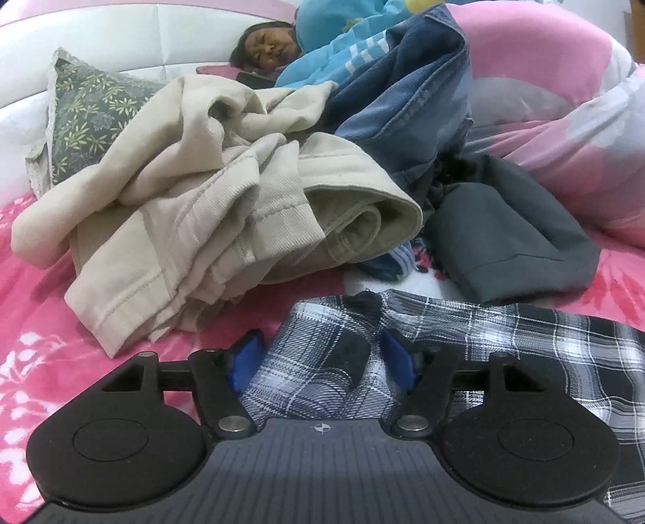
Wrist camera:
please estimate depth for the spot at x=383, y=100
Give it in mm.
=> about 160 mm
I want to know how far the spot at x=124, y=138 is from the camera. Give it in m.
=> about 0.133 m
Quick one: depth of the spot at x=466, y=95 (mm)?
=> about 173 mm
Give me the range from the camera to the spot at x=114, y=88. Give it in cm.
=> about 32.2 cm
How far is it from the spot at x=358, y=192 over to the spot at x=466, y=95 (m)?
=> about 0.130 m
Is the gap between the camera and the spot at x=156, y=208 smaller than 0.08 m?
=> nope
